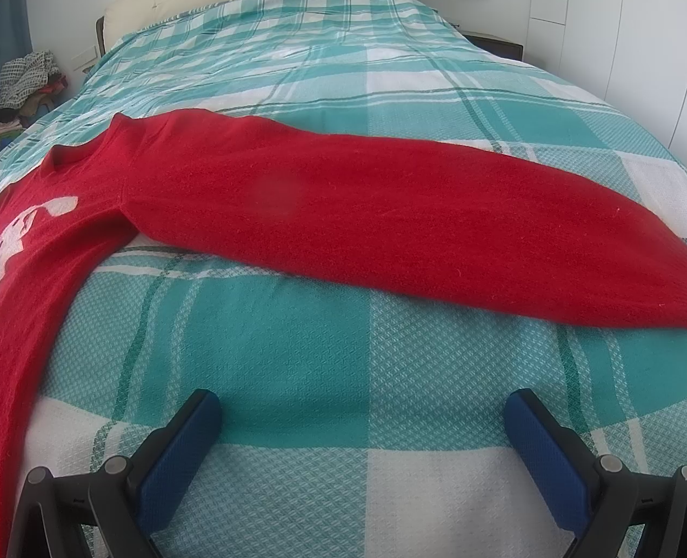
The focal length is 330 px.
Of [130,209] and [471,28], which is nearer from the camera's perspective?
[130,209]

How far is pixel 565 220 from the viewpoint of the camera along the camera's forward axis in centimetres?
13.1

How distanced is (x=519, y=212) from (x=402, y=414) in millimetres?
106

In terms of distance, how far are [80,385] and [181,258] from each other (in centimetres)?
7.8

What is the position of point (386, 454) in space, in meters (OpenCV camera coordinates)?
(0.012, 0.048, 0.082)

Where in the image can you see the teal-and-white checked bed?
[303,374]

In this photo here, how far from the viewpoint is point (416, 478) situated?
0.251ft

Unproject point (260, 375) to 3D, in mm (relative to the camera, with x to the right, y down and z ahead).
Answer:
(-27, 31, 103)

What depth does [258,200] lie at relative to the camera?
0.161m

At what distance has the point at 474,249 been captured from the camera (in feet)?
0.413

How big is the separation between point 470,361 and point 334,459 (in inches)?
2.04

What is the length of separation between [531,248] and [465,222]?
0.101ft

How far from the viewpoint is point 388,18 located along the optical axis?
3.010ft

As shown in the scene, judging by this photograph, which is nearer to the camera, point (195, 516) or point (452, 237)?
point (195, 516)

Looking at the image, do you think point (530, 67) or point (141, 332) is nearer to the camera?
point (141, 332)

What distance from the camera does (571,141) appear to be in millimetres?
175

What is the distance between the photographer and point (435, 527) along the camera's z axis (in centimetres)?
6.6

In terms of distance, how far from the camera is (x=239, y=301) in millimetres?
126
